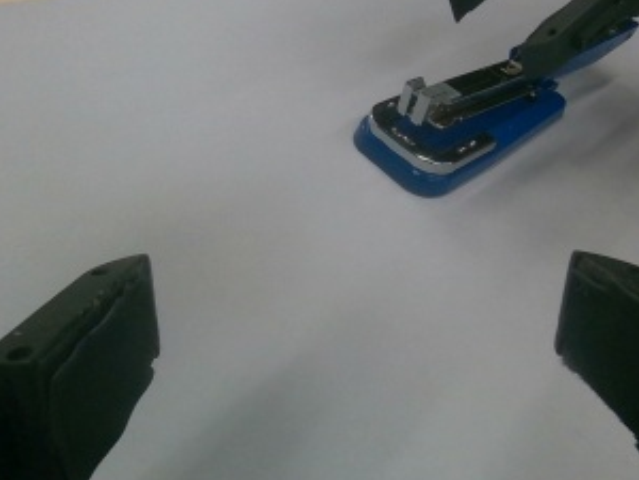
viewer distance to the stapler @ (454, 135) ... 23 centimeters
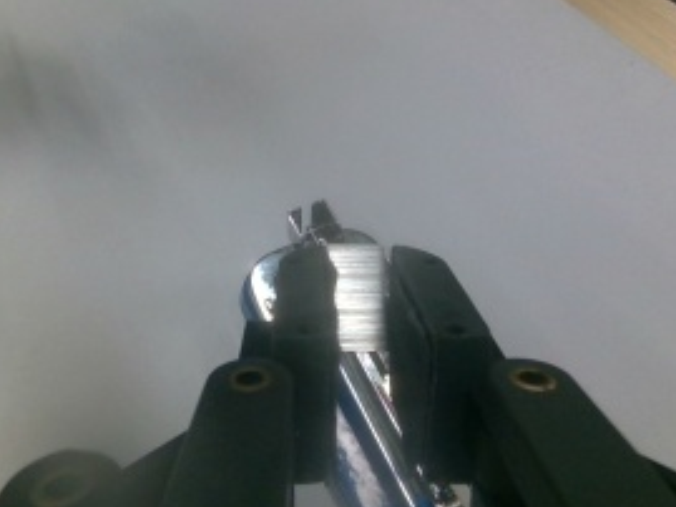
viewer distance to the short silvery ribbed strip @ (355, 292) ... 9 centimeters
